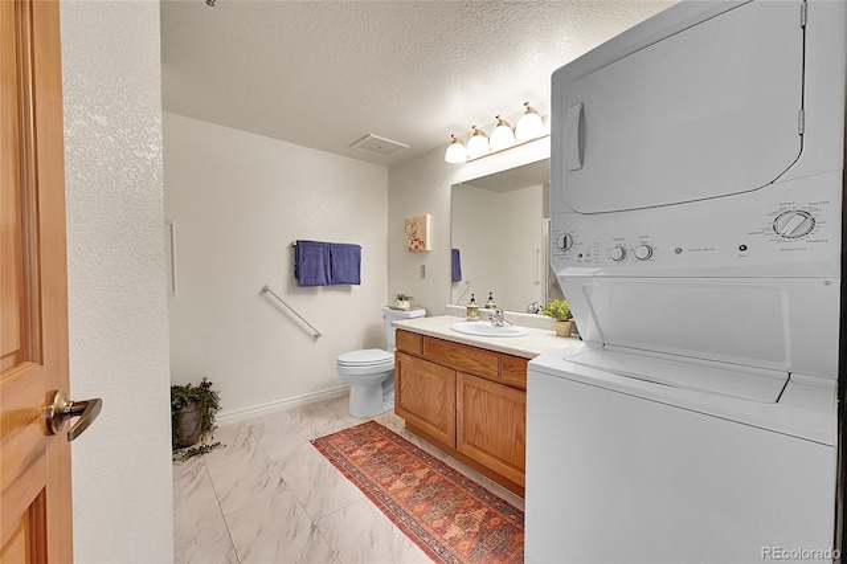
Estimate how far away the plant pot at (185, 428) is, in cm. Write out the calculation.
Edges: (187, 404), (187, 447)
True size ~ 28.6 cm
Apparent size = 447 - 404 = 43 px
Focal length ~ 340 px
Distance from the camera = focal length * true size / apparent size = 340 * 28.6 / 43 = 226.1 cm
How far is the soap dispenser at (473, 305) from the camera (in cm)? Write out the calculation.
Edges: (472, 293), (472, 320)
True size ~ 20.7 cm
Apparent size = 320 - 293 = 27 px
Distance from the camera = focal length * true size / apparent size = 340 * 20.7 / 27 = 260.7 cm
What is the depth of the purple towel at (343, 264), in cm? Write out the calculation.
Edges: (345, 243), (345, 284)
True size ~ 38.5 cm
Apparent size = 284 - 243 = 41 px
Distance from the camera = focal length * true size / apparent size = 340 * 38.5 / 41 = 319.3 cm
